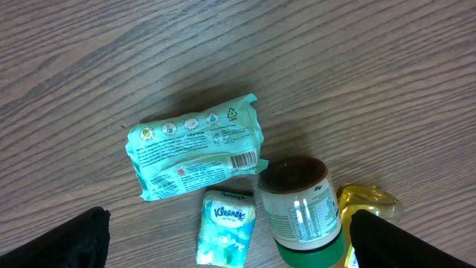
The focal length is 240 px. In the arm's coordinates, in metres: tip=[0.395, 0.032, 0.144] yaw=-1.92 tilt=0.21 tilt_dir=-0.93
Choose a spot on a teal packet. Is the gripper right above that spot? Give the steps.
Teal packet: at (194, 149)
Going straight down, the gripper lands at: (220, 136)
Error right in the picture ≈ -0.022 m
Error up in the picture ≈ -0.011 m
Picture right, in the arm's axes = (cos(yaw), sin(yaw)) = (cos(-1.92), sin(-1.92)) = (-0.342, -0.940)
Picture up, in the arm's axes = (-sin(yaw), cos(yaw)) = (0.940, -0.342)
Move = error right · picture right + error up · picture up = -0.022 · (-0.342, -0.940) + (-0.011) · (0.940, -0.342) = (-0.003, 0.024) m
New position = tip + move = (0.395, 0.032) + (-0.003, 0.024) = (0.392, 0.056) m
Length of the move = √((-0.003)² + 0.024²) = 0.024 m
Lined up (within 0.02 m)? 0.024 ≥ 0.02, so no
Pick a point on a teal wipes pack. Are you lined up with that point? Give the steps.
Teal wipes pack: at (228, 213)
Going straight down, the gripper lands at: (220, 136)
Error right in the picture ≈ 0.007 m
Error up in the picture ≈ -0.075 m
Picture right, in the arm's axes = (cos(yaw), sin(yaw)) = (cos(-1.92), sin(-1.92)) = (-0.342, -0.940)
Picture up, in the arm's axes = (-sin(yaw), cos(yaw)) = (0.940, -0.342)
Move = error right · picture right + error up · picture up = 0.007 · (-0.342, -0.940) + (-0.075) · (0.940, -0.342) = (-0.073, 0.019) m
New position = tip + move = (0.395, 0.032) + (-0.073, 0.019) = (0.322, 0.051) m
Length of the move = √((-0.073)² + 0.019²) = 0.075 m
Lined up (within 0.02 m)? 0.075 ≥ 0.02, so no
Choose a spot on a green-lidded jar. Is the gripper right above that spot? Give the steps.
Green-lidded jar: at (294, 184)
Going straight down, the gripper lands at: (220, 136)
Error right in the picture ≈ 0.060 m
Error up in the picture ≈ -0.034 m
Picture right, in the arm's axes = (cos(yaw), sin(yaw)) = (cos(-1.92), sin(-1.92)) = (-0.342, -0.940)
Picture up, in the arm's axes = (-sin(yaw), cos(yaw)) = (0.940, -0.342)
Move = error right · picture right + error up · picture up = 0.060 · (-0.342, -0.940) + (-0.034) · (0.940, -0.342) = (-0.052, -0.045) m
New position = tip + move = (0.395, 0.032) + (-0.052, -0.045) = (0.343, -0.013) m
Length of the move = √((-0.052)² + (-0.045)²) = 0.069 m
Lined up (within 0.02 m)? 0.069 ≥ 0.02, so no
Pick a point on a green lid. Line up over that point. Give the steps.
Green lid: at (305, 257)
Going straight down, the gripper lands at: (220, 136)
Error right in the picture ≈ 0.071 m
Error up in the picture ≈ -0.099 m
Picture right, in the arm's axes = (cos(yaw), sin(yaw)) = (cos(-1.92), sin(-1.92)) = (-0.342, -0.940)
Picture up, in the arm's axes = (-sin(yaw), cos(yaw)) = (0.940, -0.342)
Move = error right · picture right + error up · picture up = 0.071 · (-0.342, -0.940) + (-0.099) · (0.940, -0.342) = (-0.117, -0.033) m
New position = tip + move = (0.395, 0.032) + (-0.117, -0.033) = (0.278, -0.001) m
Length of the move = √((-0.117)² + (-0.033)²) = 0.122 m
Lined up to begin with (within 0.02 m)? 0.122 ≥ 0.02, so no
